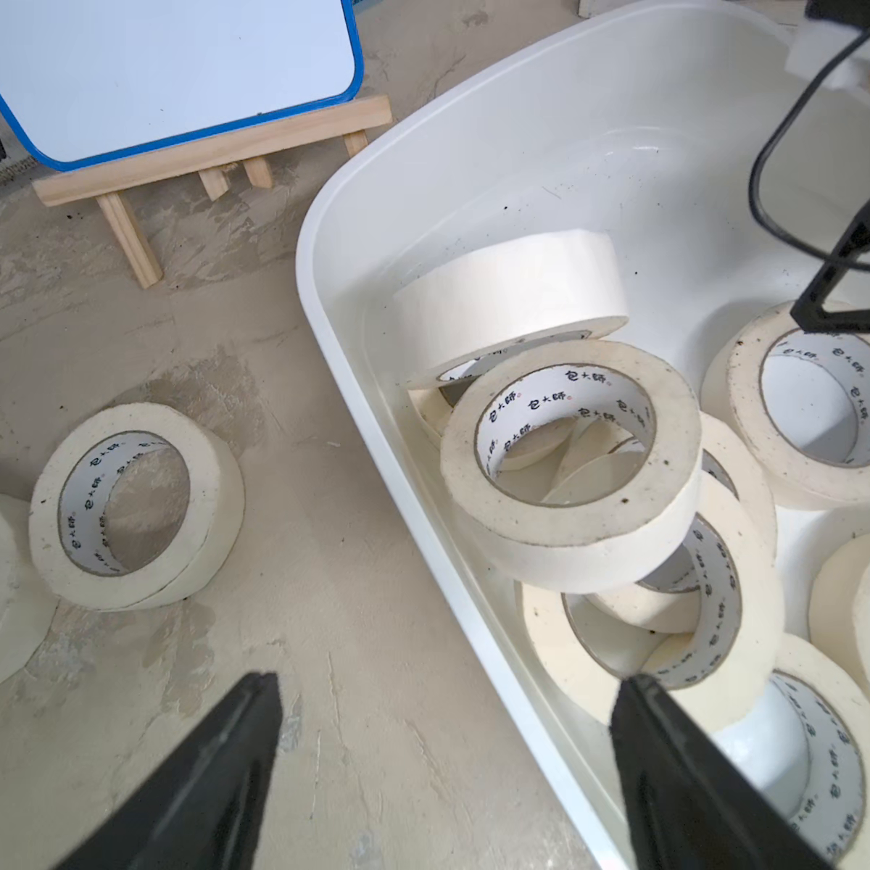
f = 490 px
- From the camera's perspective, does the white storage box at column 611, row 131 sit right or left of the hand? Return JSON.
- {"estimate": "right"}
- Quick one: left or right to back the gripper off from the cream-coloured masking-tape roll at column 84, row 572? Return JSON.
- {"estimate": "right"}
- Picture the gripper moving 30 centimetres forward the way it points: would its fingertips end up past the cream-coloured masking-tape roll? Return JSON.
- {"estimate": true}
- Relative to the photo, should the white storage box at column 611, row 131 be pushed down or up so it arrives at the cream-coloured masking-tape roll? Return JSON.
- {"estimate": "down"}
